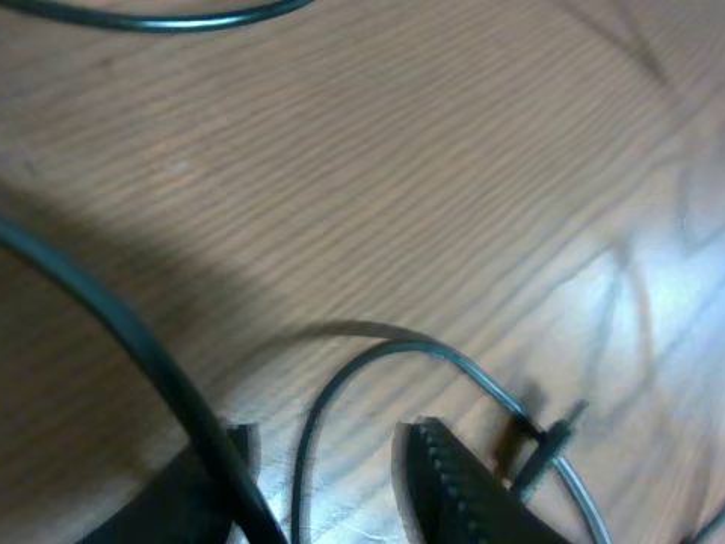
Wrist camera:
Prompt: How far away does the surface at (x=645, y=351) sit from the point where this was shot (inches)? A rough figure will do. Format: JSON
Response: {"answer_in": 10}

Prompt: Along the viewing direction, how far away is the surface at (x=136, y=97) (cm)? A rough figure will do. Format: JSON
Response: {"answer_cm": 14}

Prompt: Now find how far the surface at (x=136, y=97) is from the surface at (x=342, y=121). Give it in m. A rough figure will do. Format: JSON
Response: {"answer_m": 0.07}

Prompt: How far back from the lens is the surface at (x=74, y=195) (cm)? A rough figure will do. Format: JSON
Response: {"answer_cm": 13}

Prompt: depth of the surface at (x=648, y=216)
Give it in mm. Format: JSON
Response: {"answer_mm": 273}

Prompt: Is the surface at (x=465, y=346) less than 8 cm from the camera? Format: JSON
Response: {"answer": false}

